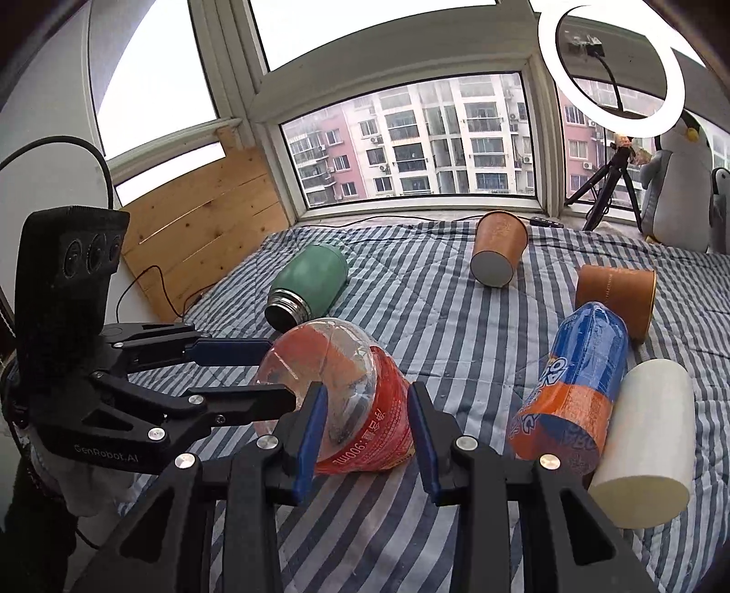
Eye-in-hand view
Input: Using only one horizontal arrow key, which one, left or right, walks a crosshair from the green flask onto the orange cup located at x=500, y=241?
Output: right
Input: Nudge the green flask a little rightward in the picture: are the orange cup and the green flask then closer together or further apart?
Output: closer together
